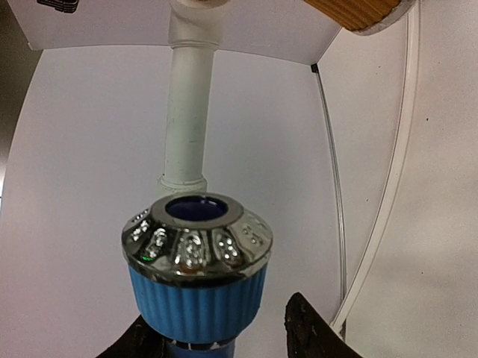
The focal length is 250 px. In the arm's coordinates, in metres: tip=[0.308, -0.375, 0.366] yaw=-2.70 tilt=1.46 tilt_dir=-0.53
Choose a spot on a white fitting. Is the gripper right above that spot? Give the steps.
White fitting: pixel (196, 19)
Going straight down, the gripper lands: right of the picture
Gap right in the picture ~ 0.039 m, ignoring height (the point only appears left of the landing spot because of the viewpoint)
Gap up in the picture ~ 0.132 m
Picture right, in the arm's axes = (cos(yaw), sin(yaw)) = (cos(-2.70), sin(-2.70)) = (-0.904, -0.427)
Picture up, in the arm's axes = (-sin(yaw), cos(yaw)) = (0.427, -0.904)
Move = gap right * picture right + gap up * picture up = 0.039 * (-0.904, -0.427) + 0.132 * (0.427, -0.904) = (0.021, -0.136) m
New position = tip + move = (0.308, -0.375) + (0.021, -0.136) = (0.329, -0.511) m
Distance to move = sqrt(0.021**2 + (-0.136)**2) = 0.138 m
Lined up (within 0.02 m)? 0.138 >= 0.02, so no
